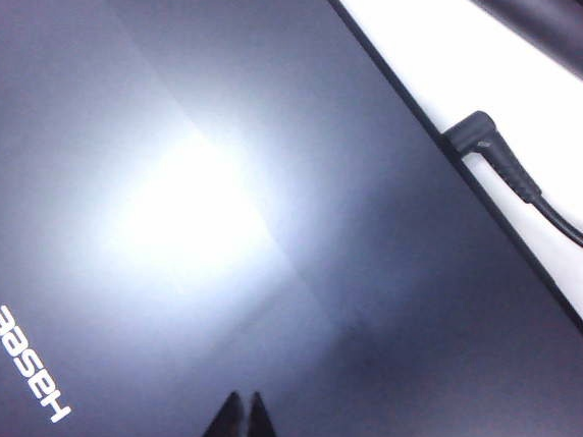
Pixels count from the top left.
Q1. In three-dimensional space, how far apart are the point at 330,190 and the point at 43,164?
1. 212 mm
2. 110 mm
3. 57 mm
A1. 2

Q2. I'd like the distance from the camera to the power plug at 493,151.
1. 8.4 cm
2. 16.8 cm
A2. 2

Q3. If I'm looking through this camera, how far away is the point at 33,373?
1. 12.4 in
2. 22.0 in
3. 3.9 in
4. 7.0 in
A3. 4

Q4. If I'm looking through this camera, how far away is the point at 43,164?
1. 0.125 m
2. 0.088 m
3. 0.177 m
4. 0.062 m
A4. 3

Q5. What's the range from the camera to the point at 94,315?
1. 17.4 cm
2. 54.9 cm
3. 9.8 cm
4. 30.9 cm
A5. 1

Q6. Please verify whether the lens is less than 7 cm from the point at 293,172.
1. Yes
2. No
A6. 2

